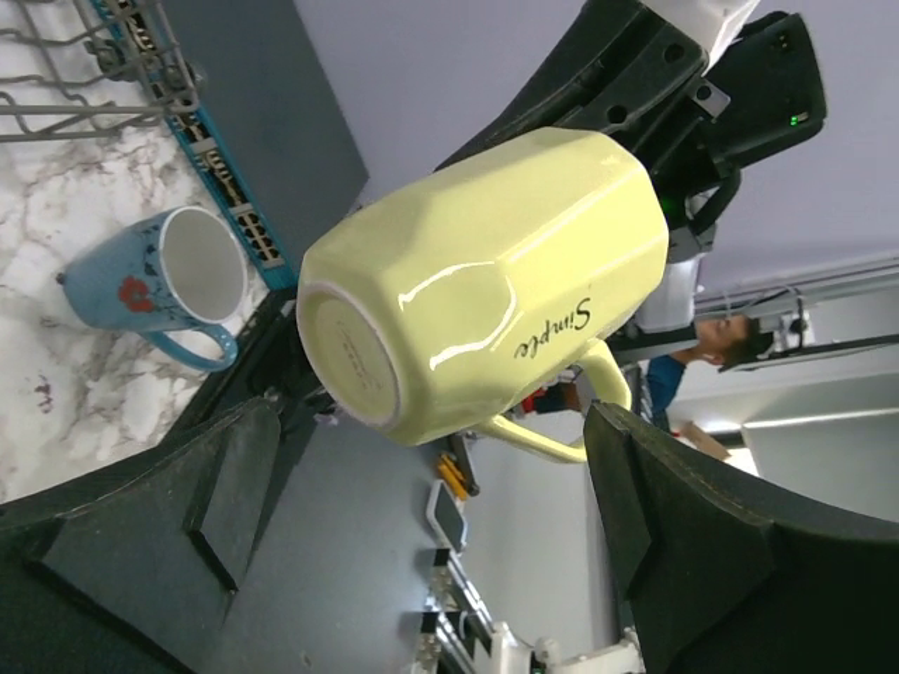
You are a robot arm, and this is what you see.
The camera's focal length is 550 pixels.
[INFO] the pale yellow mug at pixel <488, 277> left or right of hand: right
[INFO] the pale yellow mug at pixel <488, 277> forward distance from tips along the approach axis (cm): 2.5
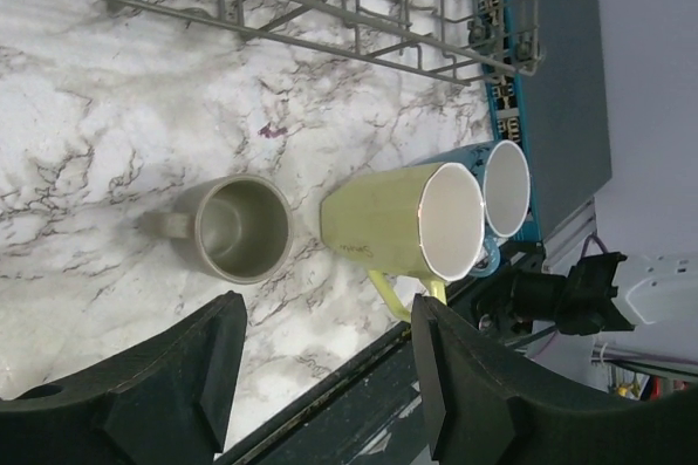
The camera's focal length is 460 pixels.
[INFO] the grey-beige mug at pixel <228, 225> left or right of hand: left
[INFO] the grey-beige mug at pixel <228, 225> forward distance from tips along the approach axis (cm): 13.3
